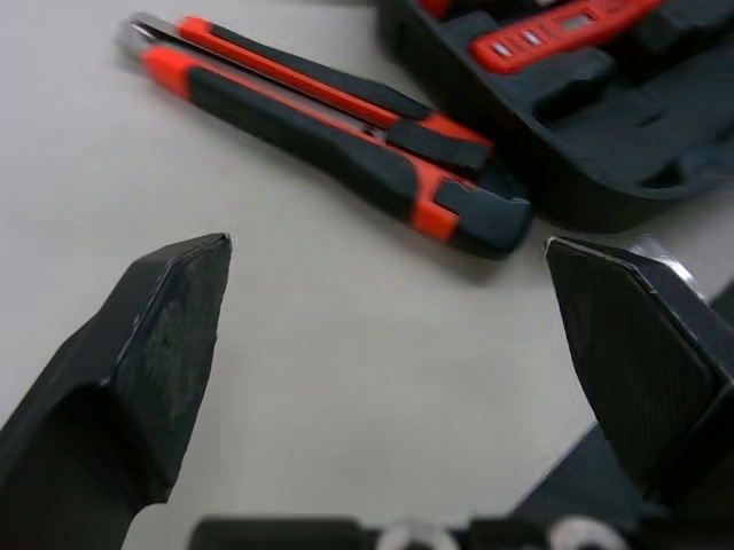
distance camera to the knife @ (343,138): 166 mm
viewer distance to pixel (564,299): 88 mm
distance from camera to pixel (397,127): 173 mm
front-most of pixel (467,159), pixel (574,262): pixel (574,262)
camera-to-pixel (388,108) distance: 177 mm
